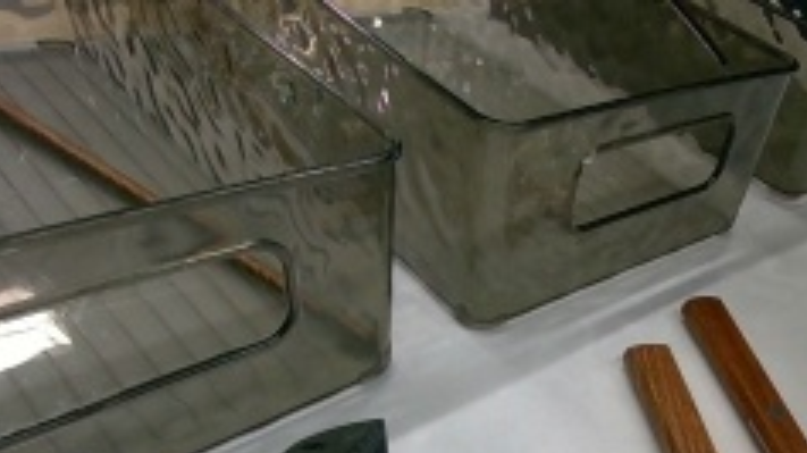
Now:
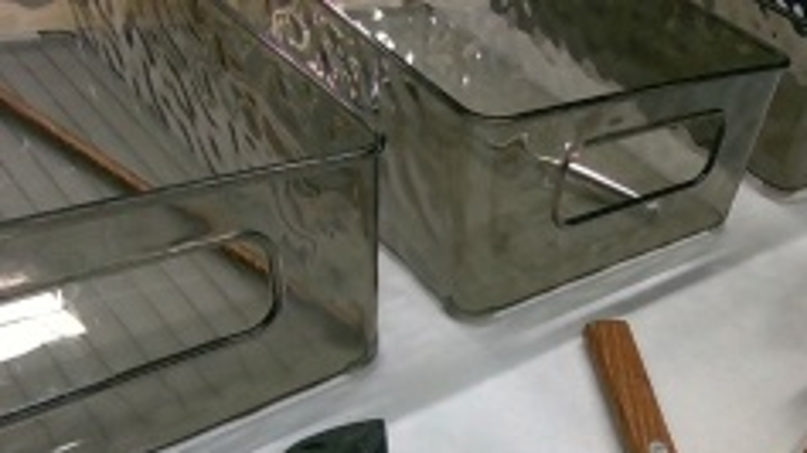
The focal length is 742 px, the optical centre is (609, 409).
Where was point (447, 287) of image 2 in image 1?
[459, 296]
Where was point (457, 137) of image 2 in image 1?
[471, 144]
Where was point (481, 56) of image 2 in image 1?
[482, 63]
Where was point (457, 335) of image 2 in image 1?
[470, 343]
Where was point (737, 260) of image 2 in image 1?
[746, 264]
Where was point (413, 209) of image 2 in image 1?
[424, 217]
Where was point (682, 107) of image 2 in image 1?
[693, 111]
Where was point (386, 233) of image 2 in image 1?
[398, 241]
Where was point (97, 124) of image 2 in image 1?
[98, 134]
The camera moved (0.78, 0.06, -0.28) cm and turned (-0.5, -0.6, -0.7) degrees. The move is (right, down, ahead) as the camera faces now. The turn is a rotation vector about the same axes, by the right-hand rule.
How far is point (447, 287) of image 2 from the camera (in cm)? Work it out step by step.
In image 1: (459, 296)
Lens distortion: small
With the camera's turn undone = (459, 296) rotated by (0.5, 0.6, 0.7) degrees = (468, 288)
Parallax in x = 468 − 447 = 21 px
Pixels from centre = 468 − 609 = -141 px
Depth = (focal length × move right − pixels from centre × move ahead) ÷ parallax = (742 × 0.78 − (-141) × (-0.28)) ÷ 21 = (578.76 − 39.48) ÷ 21 = 539.28 ÷ 21 = 25.7 cm
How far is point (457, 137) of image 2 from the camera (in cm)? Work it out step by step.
In image 1: (471, 144)
Lens distortion: small
With the camera's turn undone = (471, 144) rotated by (0.5, 0.6, 0.7) degrees = (482, 136)
Parallax in x = 482 − 457 = 25 px
Pixels from centre = 482 − 609 = -127 px
Depth = (focal length × move right − pixels from centre × move ahead) ÷ parallax = (742 × 0.78 − (-127) × (-0.28)) ÷ 25 = (578.76 − 35.56) ÷ 25 = 543.2 ÷ 25 = 21.7 cm
